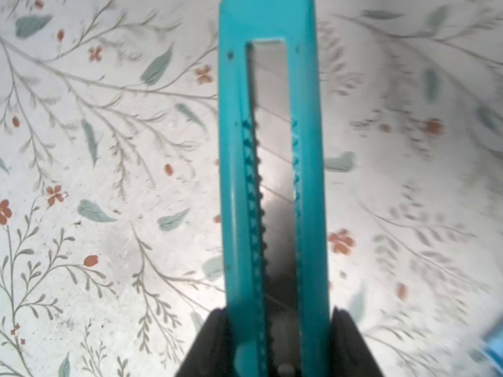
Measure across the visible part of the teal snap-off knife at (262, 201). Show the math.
Actual span ≈ 2.5 cm
Edge pixels: (221, 202), (324, 200)
Span in pixels = √((324 − 221)² + (202 − 200)²) = 103 px
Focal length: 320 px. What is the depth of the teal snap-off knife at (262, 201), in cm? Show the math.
Distance = focal length × actual span ÷ span in pixels = 320 × 2.5 ÷ 103 = 7.8 cm
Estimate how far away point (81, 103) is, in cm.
23.9
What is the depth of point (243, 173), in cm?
7.7
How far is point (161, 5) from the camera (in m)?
0.236
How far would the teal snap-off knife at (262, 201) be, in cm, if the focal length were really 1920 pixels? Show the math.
Distance = focal length × actual span ÷ span in pixels = 1920 × 2.5 ÷ 103 = 46.6 cm
